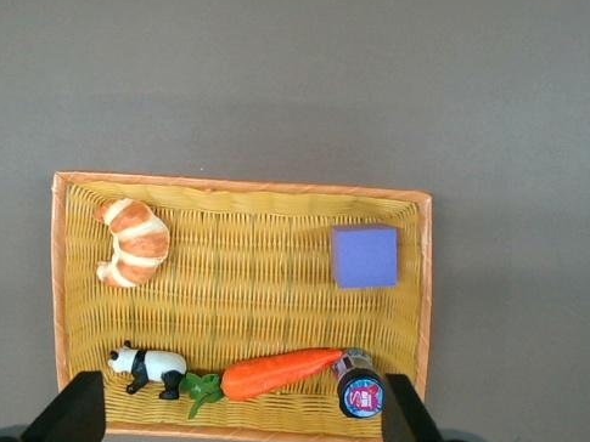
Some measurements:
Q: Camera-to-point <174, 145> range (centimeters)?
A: 53.9 centimetres
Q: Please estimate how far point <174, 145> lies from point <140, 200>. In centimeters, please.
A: 7.6 centimetres
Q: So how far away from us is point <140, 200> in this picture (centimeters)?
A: 51.9 centimetres
